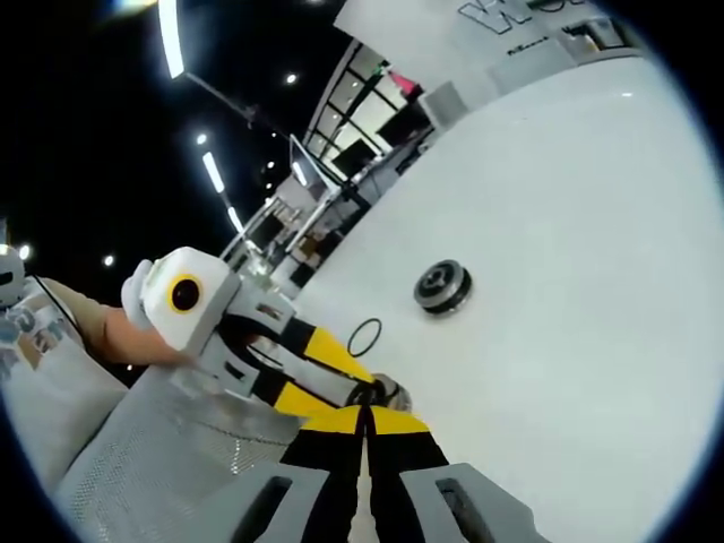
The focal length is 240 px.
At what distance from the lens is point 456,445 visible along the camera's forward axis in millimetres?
91

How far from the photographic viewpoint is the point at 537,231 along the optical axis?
0.139 meters

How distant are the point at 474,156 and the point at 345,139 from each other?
170.52 inches

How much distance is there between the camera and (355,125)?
3.428m

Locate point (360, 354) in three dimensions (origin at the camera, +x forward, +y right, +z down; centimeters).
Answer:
(20.9, -0.4, 6.0)

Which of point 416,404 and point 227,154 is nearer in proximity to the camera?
point 416,404

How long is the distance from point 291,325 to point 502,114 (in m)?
0.684

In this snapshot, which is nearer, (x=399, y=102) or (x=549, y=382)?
(x=549, y=382)

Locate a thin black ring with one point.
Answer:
(364, 335)

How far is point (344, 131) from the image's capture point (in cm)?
368.8

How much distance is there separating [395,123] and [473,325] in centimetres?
344.6

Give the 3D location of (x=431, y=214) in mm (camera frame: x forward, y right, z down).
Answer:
(315, 94, -103)

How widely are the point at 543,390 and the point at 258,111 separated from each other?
1.026m

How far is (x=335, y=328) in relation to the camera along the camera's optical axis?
0.951 ft

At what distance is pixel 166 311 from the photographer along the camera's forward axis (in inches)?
4.18

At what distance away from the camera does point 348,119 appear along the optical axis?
11.064 feet

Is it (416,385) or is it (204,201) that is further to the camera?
(204,201)

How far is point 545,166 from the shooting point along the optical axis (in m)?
0.172
